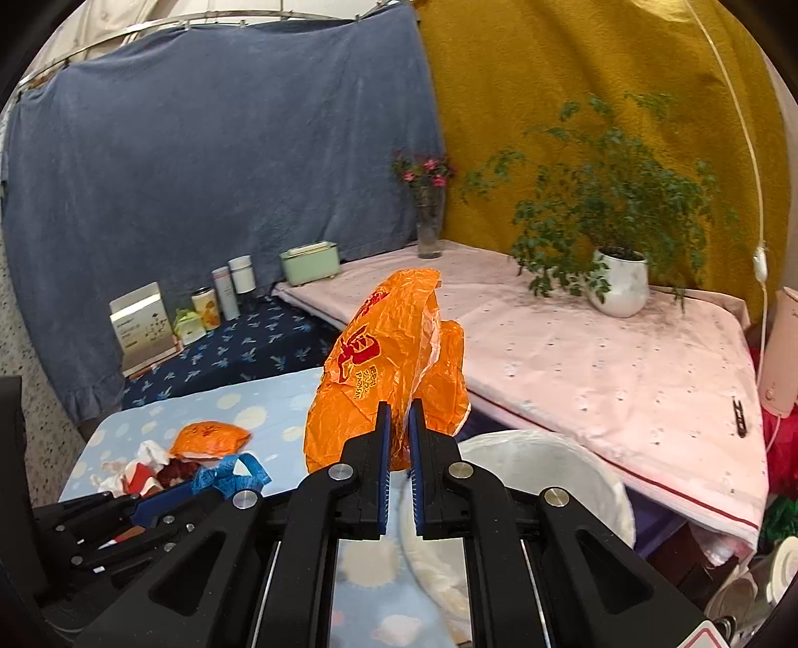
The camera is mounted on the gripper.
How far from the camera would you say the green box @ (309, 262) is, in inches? Close to 38.4 inches.
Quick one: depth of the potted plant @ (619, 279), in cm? Roughly 52.9 centimeters from the viewpoint.
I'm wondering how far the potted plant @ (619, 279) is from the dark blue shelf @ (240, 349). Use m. About 0.962 meters, straight-line.
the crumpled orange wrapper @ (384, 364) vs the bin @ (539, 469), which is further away Farther: the bin
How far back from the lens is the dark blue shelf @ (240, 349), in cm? That's 78.4 centimeters.
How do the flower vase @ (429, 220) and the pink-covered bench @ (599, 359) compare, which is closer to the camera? the pink-covered bench
